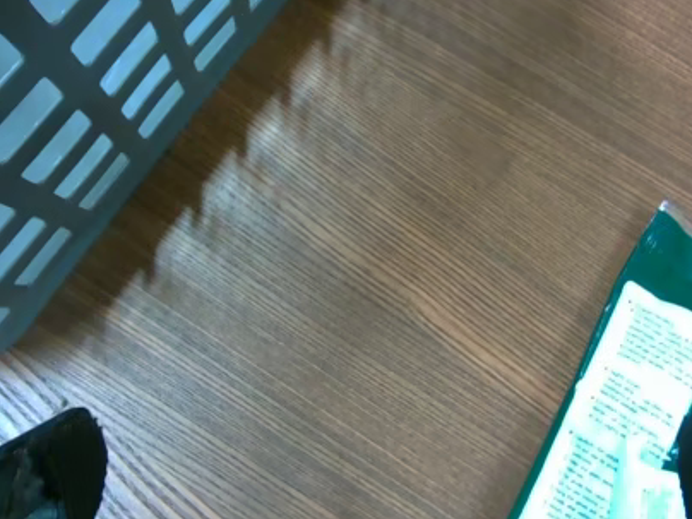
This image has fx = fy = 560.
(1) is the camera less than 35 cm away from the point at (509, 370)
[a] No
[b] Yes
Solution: [b]
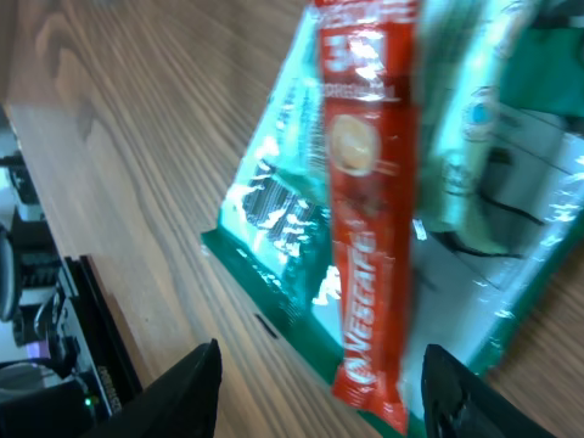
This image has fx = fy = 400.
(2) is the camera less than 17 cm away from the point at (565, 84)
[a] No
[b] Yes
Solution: [b]
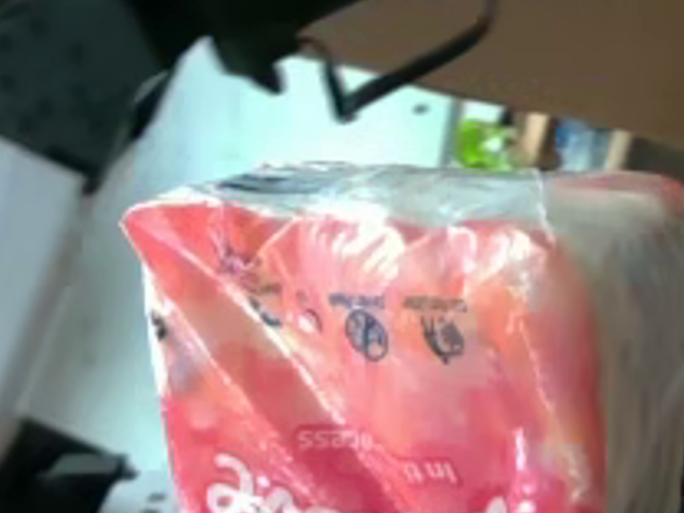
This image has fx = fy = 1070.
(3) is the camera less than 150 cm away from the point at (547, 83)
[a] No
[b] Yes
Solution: [b]
